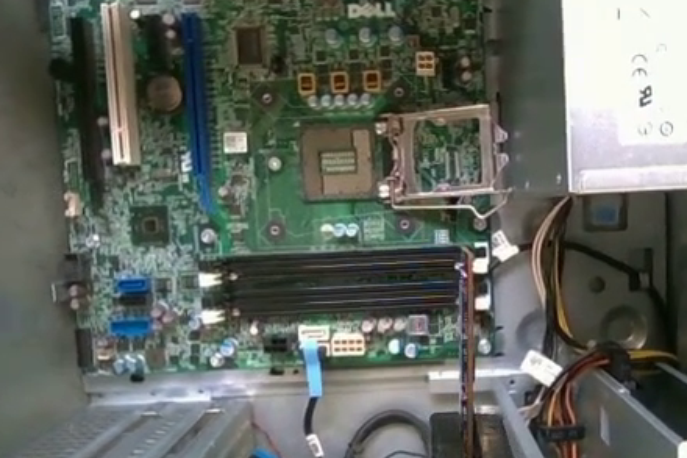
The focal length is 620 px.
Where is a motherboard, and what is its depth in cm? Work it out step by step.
Pixel: (281, 155)
Opposite edges: (65, 164), (495, 145)
Span in pixels = sqrt((495 - 65)**2 + (164 - 145)**2) = 430 px
Real span ~ 24.6 cm
Distance = focal length * real span / span in pixels = 620 * 24.6 / 430 = 35.5 cm
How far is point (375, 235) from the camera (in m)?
0.360
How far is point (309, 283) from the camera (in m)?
0.356
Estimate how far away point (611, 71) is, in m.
0.213
